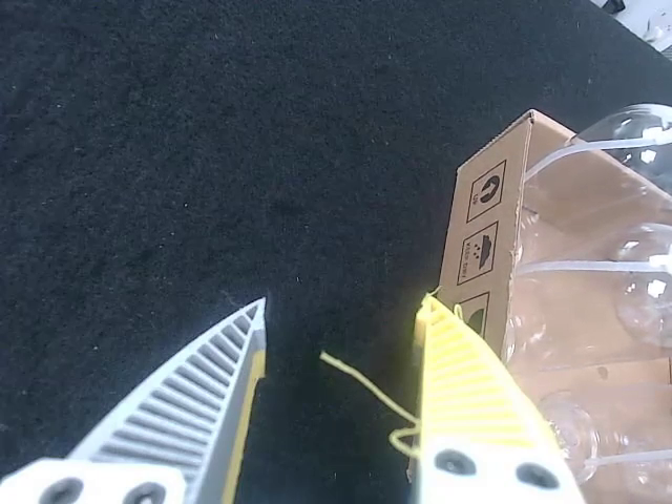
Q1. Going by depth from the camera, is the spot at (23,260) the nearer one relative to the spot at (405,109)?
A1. yes

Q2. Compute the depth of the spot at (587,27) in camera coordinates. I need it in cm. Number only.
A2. 32.2

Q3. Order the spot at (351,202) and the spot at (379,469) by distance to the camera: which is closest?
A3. spot at (379,469)

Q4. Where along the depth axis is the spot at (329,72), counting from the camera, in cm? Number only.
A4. 22.8

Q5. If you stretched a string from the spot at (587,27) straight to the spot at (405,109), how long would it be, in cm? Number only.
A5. 17.9

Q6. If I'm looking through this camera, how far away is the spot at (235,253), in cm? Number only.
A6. 18.3

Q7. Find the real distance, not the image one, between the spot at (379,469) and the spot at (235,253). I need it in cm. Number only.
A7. 9.6

